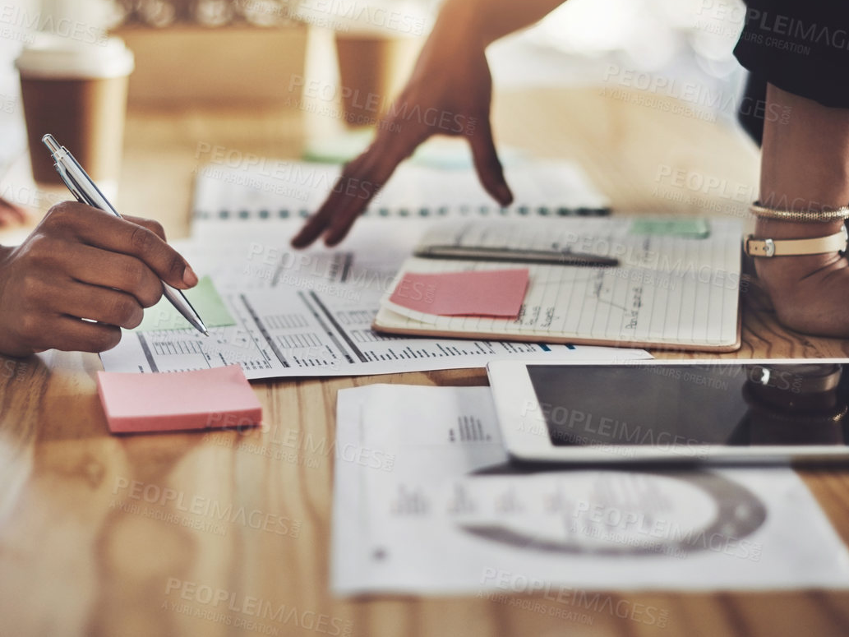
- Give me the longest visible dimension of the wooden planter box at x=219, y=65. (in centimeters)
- Approx. 18.6 centimetres
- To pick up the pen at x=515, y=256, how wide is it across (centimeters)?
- Approx. 0.9 centimetres
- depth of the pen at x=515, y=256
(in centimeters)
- Approx. 75.4 centimetres
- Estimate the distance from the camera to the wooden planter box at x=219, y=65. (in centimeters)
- Approx. 119.5 centimetres
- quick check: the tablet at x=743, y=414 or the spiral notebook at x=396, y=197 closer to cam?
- The tablet
